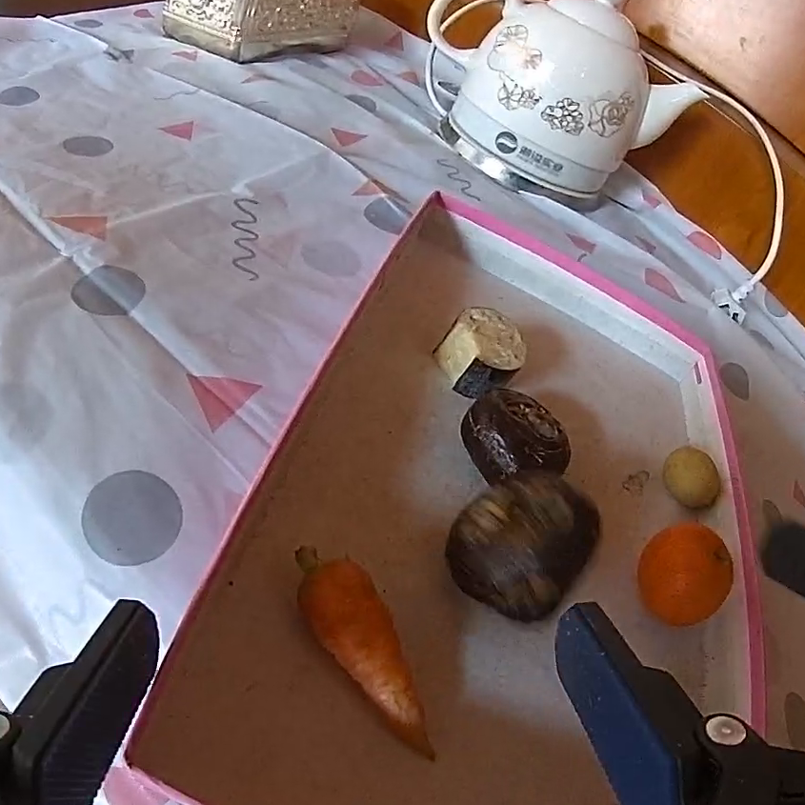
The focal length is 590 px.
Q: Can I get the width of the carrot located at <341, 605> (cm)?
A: 1.6
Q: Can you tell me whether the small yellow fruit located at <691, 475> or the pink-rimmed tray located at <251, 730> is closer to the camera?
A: pink-rimmed tray
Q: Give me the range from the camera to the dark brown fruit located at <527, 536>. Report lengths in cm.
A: 17.2
